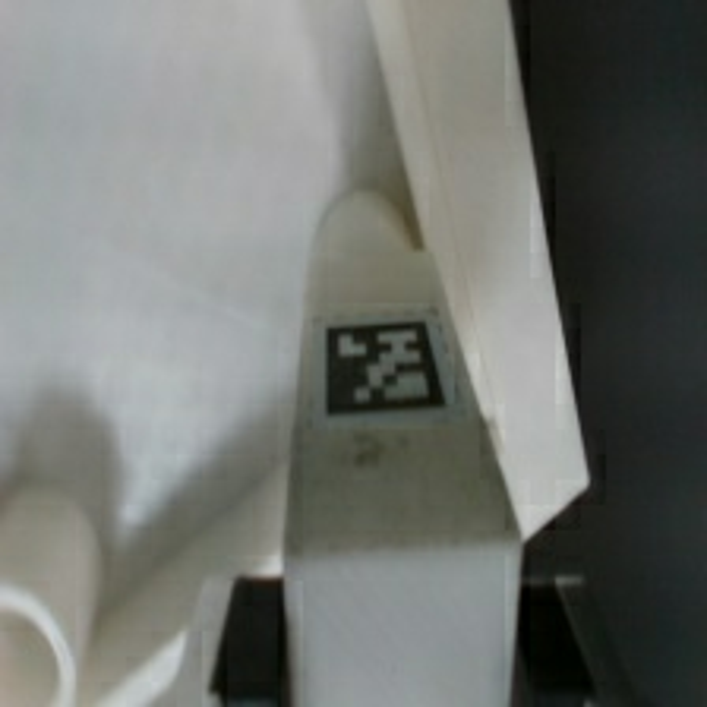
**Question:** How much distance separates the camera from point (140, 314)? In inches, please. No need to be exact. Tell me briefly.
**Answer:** The camera sees point (140, 314) at a depth of 6 in.

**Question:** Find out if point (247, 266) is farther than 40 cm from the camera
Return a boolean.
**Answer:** False

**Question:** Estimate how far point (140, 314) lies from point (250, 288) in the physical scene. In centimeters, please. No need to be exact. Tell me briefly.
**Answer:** The distance of point (250, 288) from point (140, 314) is about 3 cm.

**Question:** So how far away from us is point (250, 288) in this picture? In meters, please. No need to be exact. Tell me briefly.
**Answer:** The depth of point (250, 288) is 0.15 m.

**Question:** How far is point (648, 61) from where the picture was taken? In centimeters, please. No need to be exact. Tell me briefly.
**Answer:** The range from the camera to point (648, 61) is 14 cm.

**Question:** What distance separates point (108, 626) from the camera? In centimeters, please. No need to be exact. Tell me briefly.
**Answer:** Relative to the camera, point (108, 626) sits at a depth of 17 cm.

